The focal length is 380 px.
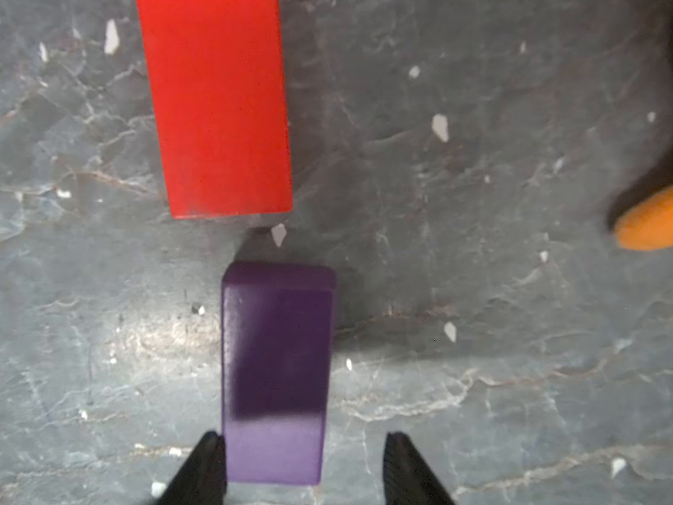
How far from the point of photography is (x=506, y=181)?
0.106 metres

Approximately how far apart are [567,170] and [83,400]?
15.9cm

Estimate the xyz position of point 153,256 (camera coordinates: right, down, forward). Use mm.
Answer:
(-53, 1, 106)

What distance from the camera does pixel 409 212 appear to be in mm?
107

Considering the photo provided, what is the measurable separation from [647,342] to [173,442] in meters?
0.155

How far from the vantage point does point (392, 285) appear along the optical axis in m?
0.113

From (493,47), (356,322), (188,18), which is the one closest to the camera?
(188,18)

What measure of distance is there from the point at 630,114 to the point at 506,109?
0.032 meters

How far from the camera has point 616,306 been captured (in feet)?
0.395

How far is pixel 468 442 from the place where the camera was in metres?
0.134

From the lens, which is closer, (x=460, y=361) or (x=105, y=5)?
(x=105, y=5)

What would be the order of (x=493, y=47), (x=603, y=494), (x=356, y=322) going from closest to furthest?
1. (x=493, y=47)
2. (x=356, y=322)
3. (x=603, y=494)

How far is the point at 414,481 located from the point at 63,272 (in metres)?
0.105

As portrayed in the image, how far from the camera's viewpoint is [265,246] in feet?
0.351

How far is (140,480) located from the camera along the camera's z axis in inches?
5.14

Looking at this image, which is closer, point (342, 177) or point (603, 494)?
point (342, 177)

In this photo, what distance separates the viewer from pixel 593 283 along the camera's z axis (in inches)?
4.62

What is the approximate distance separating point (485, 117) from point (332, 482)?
0.395ft

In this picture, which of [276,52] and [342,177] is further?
[342,177]

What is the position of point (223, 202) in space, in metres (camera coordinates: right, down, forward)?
(-0.027, -0.011, 0.087)

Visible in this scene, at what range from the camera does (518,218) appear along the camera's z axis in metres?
0.109

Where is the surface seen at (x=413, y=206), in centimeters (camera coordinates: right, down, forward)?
(2.1, -1.2, 10.6)
